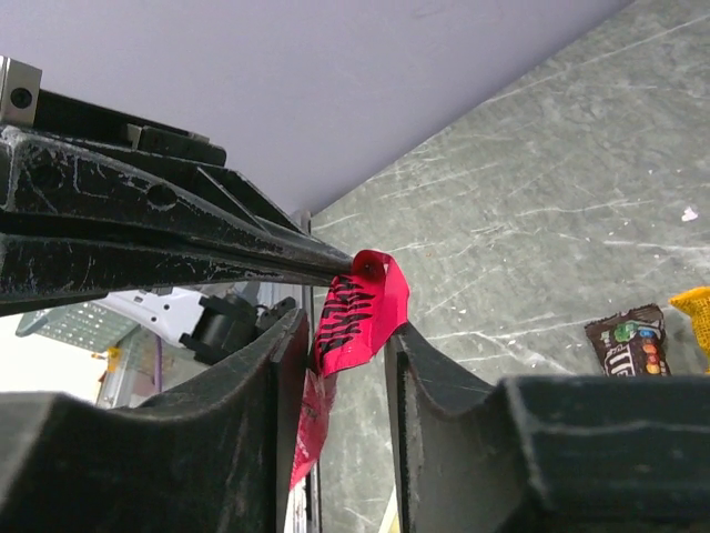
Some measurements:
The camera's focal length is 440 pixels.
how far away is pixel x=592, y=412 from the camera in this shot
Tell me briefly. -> Estimated at 3.3 cm.
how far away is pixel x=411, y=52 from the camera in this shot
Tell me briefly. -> Its depth is about 60.2 cm.
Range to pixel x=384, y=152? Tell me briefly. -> Maybe 71.5 cm.
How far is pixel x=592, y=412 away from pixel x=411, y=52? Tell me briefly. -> My estimate is 64.6 cm.
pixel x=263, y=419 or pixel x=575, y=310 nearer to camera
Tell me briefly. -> Pixel x=263, y=419 is nearer.
